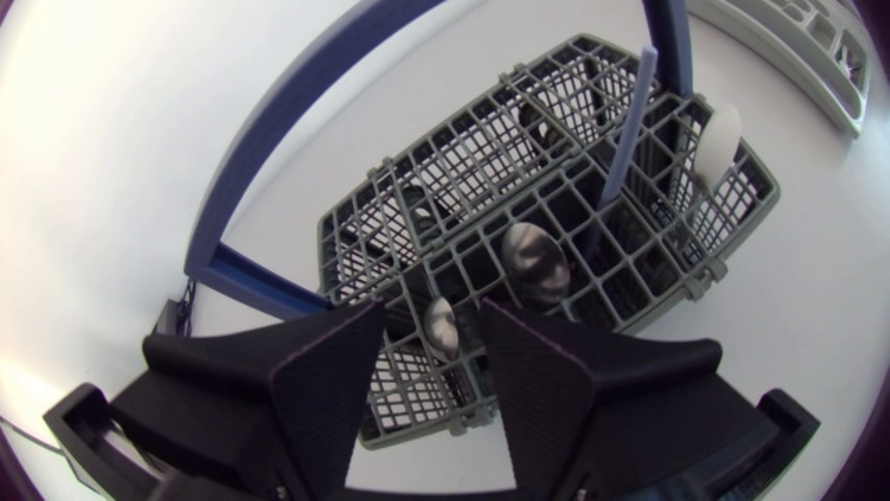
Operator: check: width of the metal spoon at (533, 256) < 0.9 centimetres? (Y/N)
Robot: N
